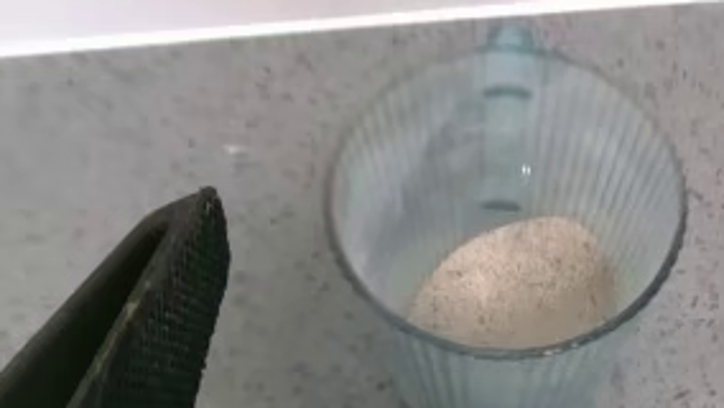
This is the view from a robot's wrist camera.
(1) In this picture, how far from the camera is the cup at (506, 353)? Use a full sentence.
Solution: Judging by eye, the cup at (506, 353) is 17.3 cm from the camera.
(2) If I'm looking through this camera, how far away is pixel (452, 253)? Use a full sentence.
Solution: Relative to the camera, pixel (452, 253) sits at a depth of 28.6 cm.
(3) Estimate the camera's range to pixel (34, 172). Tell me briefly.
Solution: The camera's distance to pixel (34, 172) comes out to 34.4 cm.
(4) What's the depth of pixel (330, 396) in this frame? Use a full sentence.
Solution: From the viewpoint of this photo, pixel (330, 396) is 28.0 cm away.
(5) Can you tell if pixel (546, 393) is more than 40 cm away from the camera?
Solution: no
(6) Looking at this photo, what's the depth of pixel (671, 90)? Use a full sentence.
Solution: Seen from the camera, pixel (671, 90) lies at a depth of 32.5 cm.
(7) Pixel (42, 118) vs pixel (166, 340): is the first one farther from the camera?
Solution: yes
